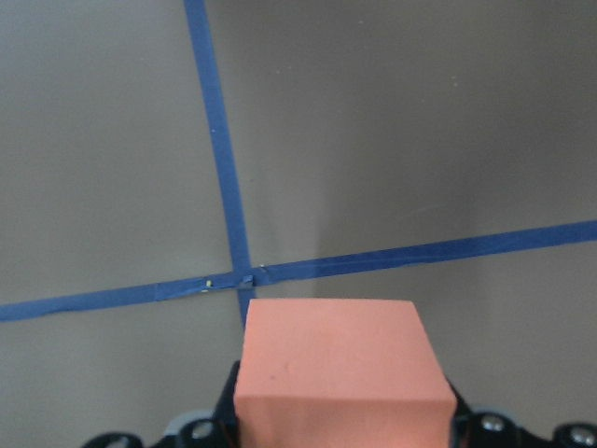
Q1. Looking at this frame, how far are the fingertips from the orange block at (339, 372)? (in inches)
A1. approx 1.7 inches

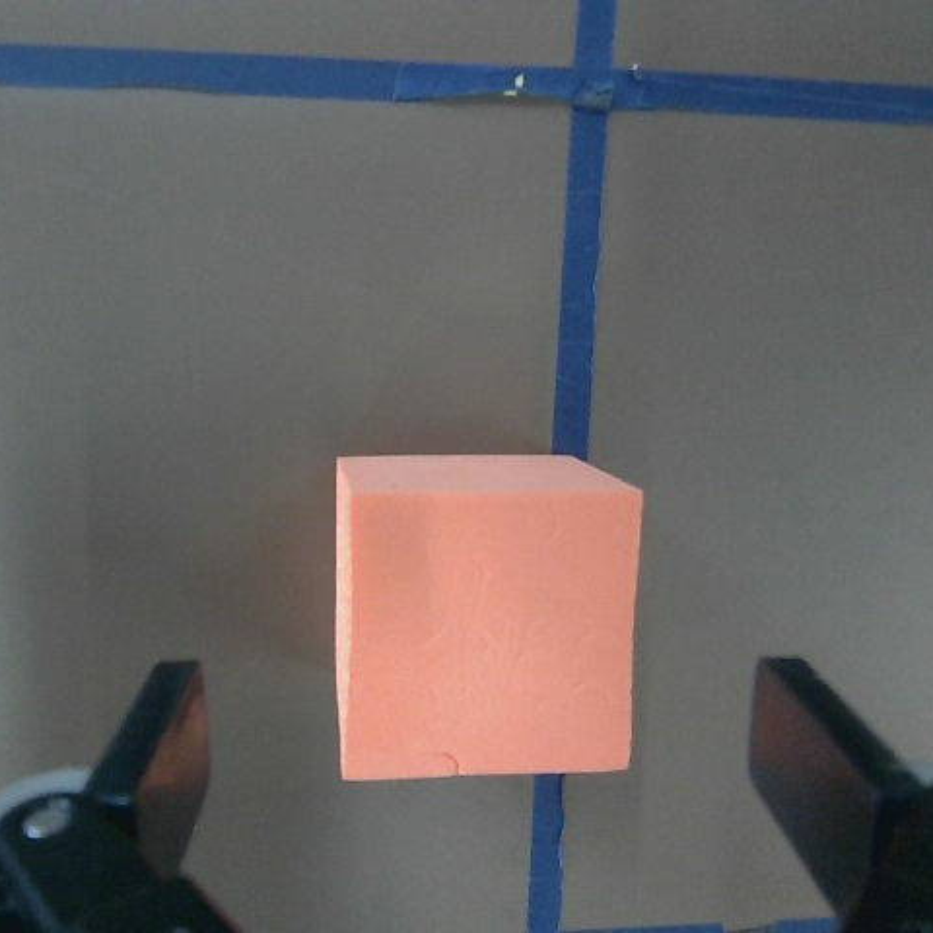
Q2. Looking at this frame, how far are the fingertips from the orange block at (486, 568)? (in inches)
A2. approx 1.1 inches

